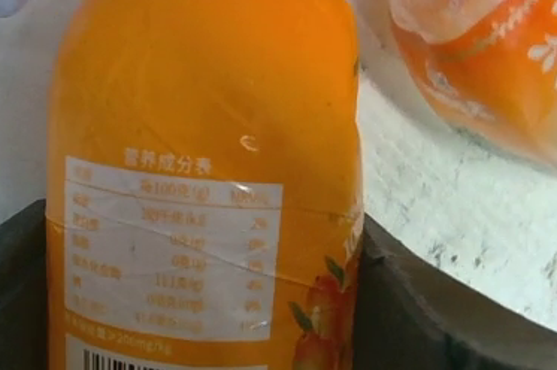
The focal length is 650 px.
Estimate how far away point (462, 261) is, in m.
0.198
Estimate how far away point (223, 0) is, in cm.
9.7
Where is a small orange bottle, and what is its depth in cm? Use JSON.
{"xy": [205, 209], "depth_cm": 9.5}
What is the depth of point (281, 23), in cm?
9.8
